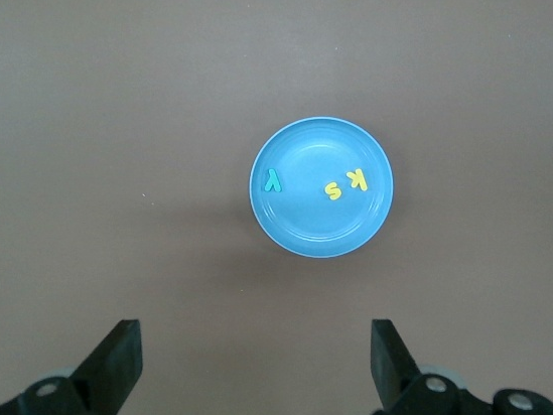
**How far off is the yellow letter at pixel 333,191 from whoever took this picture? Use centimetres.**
55.4

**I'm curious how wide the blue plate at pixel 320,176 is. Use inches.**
7.7

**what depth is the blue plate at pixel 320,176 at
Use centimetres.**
55.4

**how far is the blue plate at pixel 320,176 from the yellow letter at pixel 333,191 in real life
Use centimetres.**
2.8

